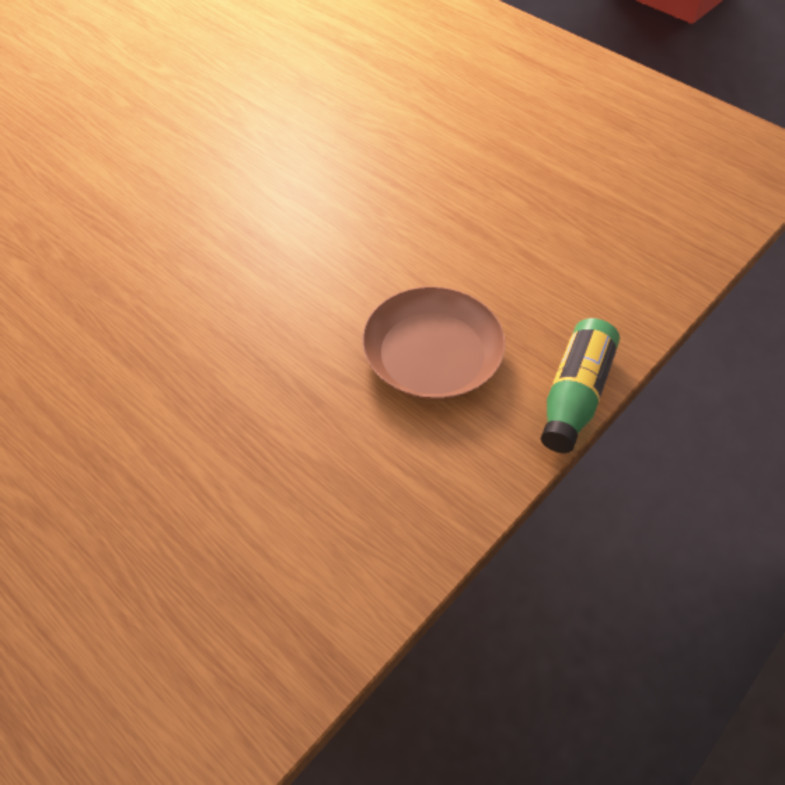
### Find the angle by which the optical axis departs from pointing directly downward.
36 deg

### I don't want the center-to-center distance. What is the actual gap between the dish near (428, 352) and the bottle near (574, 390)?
5 centimetres

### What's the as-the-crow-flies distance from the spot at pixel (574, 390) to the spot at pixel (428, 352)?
15 centimetres

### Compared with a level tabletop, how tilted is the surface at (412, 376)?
0 deg

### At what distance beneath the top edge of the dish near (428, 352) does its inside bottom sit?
2 centimetres

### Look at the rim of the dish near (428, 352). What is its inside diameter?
14 centimetres

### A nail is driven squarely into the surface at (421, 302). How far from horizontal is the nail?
43 deg

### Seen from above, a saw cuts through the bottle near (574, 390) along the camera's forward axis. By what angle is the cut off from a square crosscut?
66 deg

